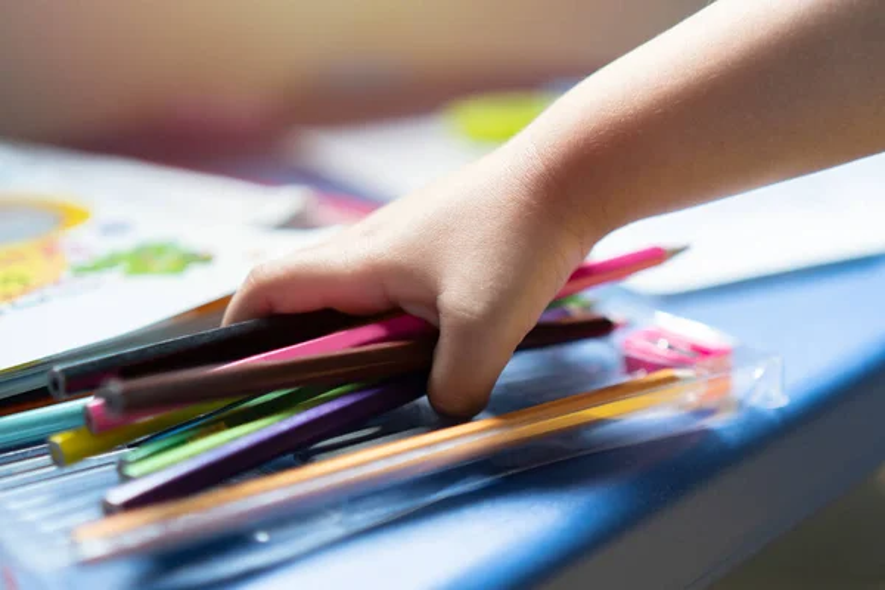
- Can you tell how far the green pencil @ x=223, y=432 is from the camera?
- 36.1 cm.
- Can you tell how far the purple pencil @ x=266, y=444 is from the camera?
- 35.7 cm.
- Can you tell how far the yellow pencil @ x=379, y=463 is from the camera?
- 35.9 cm.
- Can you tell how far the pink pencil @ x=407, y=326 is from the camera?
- 40.2 cm.
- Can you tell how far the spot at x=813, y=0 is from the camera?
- 38.7 cm.
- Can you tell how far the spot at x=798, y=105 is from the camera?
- 39.2 cm.
